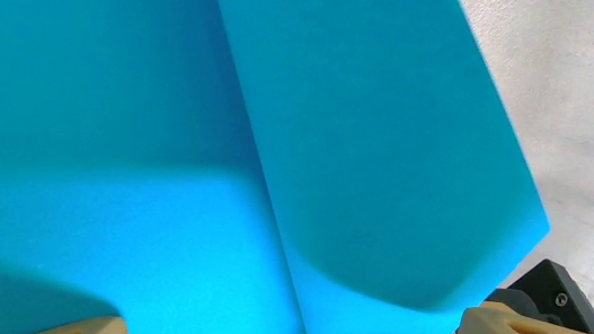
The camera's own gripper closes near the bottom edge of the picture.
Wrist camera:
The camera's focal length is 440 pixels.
Query: Fingertips: closer than 2.6 inches to the blue sheet at (103, 175)?
Result: yes
